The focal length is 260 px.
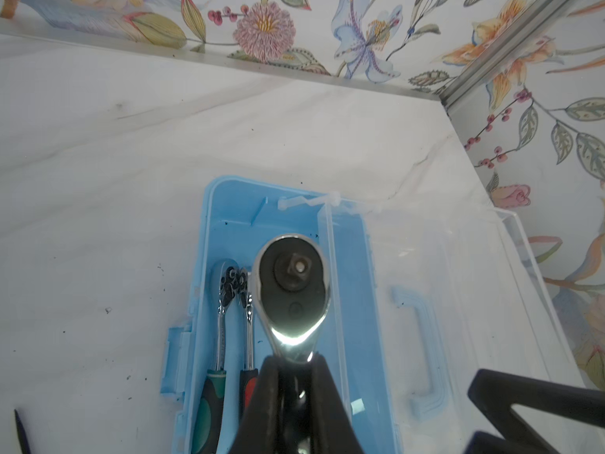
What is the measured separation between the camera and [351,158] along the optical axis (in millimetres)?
401

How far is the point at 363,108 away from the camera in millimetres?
459

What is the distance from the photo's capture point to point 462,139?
63.0 centimetres

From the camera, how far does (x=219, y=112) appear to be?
1.088ft

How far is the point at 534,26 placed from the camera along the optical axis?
484mm

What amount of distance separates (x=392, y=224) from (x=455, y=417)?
226 mm

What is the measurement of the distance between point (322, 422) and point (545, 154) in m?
0.652

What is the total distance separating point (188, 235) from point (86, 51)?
234 millimetres

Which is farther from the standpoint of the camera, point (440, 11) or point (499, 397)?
point (440, 11)

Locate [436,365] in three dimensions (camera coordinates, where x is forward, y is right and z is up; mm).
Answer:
(326, 161, -156)

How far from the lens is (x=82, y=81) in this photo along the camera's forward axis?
0.896ft

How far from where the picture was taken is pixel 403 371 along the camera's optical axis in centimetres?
30.6

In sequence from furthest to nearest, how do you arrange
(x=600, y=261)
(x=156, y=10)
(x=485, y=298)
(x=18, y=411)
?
(x=600, y=261), (x=485, y=298), (x=156, y=10), (x=18, y=411)

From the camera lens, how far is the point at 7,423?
172 mm

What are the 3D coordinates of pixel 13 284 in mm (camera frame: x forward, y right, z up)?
(196, -222, -41)

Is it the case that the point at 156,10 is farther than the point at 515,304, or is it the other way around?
the point at 515,304

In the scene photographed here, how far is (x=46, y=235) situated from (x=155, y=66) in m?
0.220

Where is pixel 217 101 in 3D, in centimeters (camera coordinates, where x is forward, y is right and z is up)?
(33.7, -11.1, 15.3)

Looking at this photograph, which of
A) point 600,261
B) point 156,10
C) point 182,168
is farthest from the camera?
point 600,261

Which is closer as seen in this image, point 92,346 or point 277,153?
point 92,346

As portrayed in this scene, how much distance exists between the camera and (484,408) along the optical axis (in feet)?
0.398

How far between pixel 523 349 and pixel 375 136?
37.5cm

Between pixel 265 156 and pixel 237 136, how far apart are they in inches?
1.63
